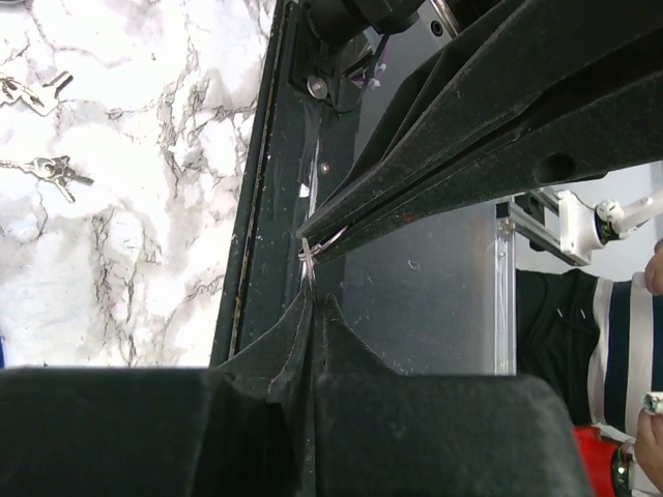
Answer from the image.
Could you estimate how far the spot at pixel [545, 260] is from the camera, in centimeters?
114.4

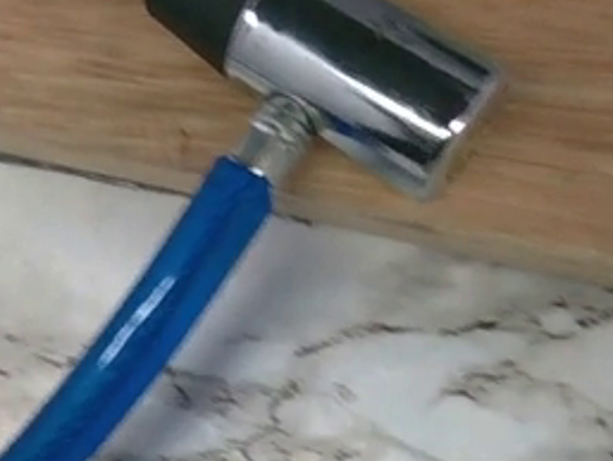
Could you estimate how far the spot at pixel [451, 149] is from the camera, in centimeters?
16.1

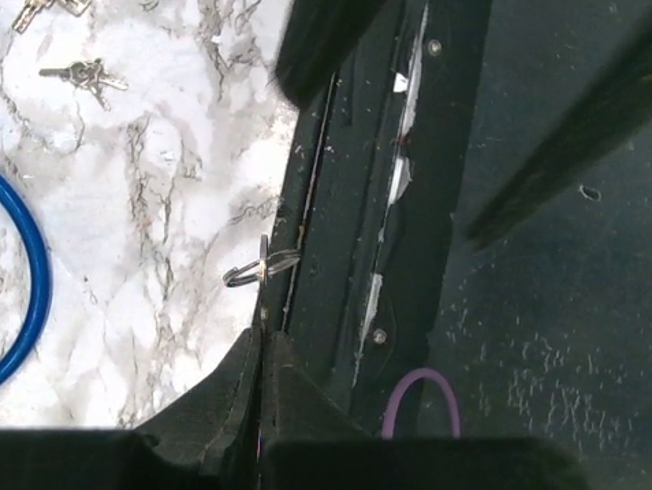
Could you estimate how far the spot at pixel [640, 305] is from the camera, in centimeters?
52.8

